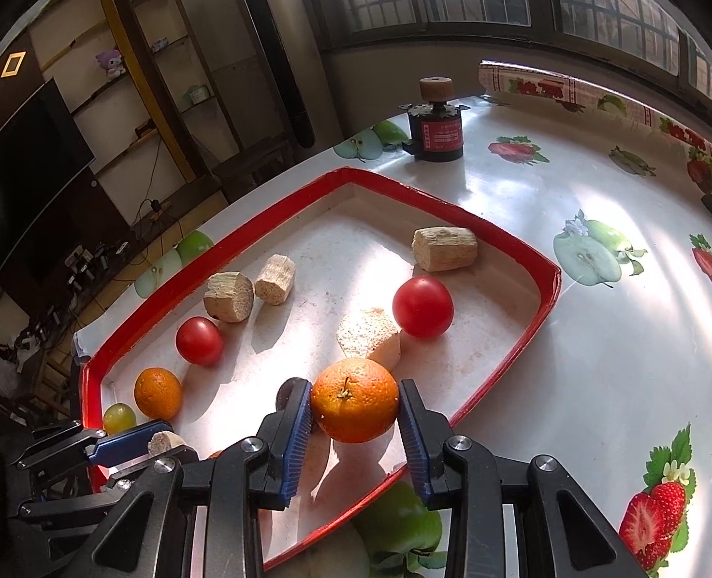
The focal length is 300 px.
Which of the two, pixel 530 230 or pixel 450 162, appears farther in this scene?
pixel 450 162

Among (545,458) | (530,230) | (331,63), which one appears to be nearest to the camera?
(545,458)

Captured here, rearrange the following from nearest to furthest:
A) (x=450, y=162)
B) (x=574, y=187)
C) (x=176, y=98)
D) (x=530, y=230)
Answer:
1. (x=530, y=230)
2. (x=574, y=187)
3. (x=450, y=162)
4. (x=176, y=98)

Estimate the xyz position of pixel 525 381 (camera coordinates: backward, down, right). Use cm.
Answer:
(-13.3, 4.7, 8.9)

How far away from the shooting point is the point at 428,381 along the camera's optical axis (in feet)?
0.47

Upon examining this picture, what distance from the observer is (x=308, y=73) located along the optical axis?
57.07 inches

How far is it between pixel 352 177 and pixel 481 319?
0.556 ft

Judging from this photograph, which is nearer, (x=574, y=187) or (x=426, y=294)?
(x=426, y=294)

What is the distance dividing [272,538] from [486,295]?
0.18 metres

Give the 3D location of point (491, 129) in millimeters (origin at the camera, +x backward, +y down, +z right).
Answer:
(-341, -225, 187)

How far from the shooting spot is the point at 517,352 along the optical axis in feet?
0.37

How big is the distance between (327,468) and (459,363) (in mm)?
86

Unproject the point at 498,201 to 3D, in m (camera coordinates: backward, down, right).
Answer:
(-0.232, -0.079, 0.124)

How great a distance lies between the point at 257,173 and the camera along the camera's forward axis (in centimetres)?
162.0

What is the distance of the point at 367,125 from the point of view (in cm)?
177.7

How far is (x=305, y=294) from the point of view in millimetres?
202

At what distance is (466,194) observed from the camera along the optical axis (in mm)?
246

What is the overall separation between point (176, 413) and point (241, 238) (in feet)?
0.47

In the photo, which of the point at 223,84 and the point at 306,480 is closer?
the point at 306,480

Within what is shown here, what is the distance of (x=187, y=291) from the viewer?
0.22 meters

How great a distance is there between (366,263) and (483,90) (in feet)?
4.56

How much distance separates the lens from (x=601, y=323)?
0.14m

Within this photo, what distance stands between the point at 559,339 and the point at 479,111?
0.41m
